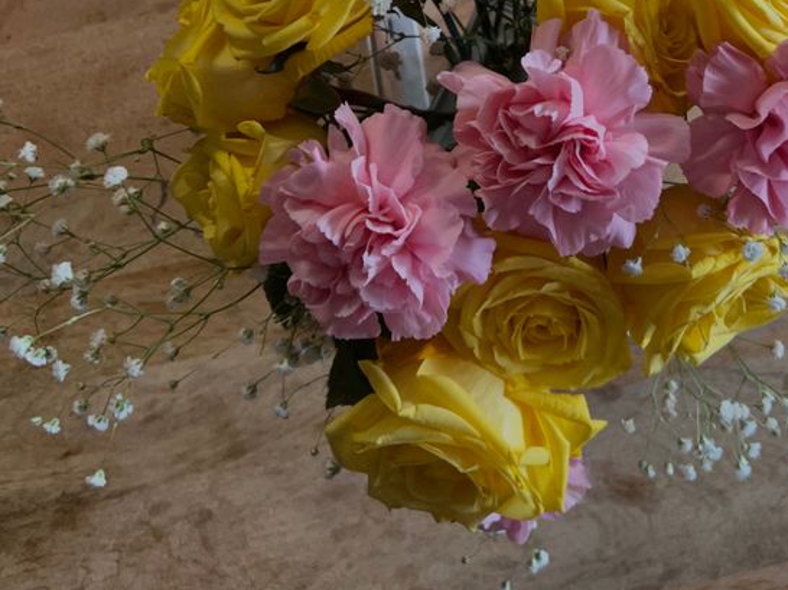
The pink carnation at (566, 139) measures 2 in across.
The yellow flower at (461, 436) and the pink carnation at (566, 139) sit about 4 in from each other.
